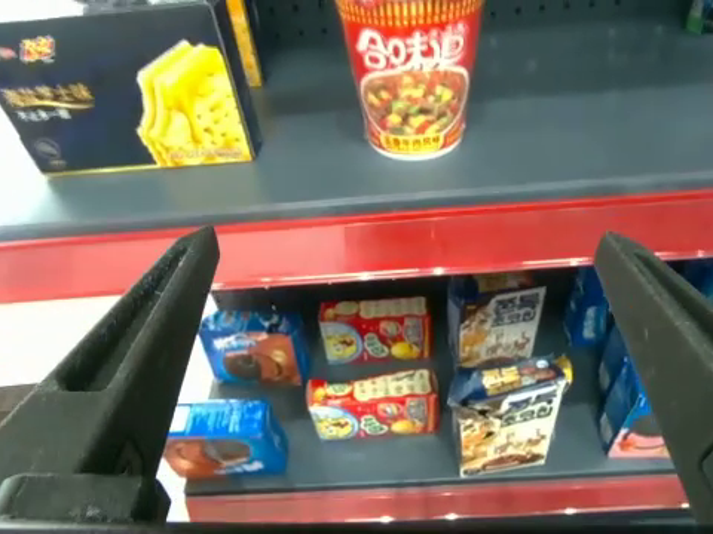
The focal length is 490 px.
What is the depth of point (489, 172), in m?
0.295
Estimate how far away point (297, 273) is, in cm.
29.8
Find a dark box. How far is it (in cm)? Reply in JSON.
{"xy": [116, 86], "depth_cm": 30.0}
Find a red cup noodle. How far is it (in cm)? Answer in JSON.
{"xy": [410, 73], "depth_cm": 27.6}
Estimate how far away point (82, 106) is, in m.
0.308
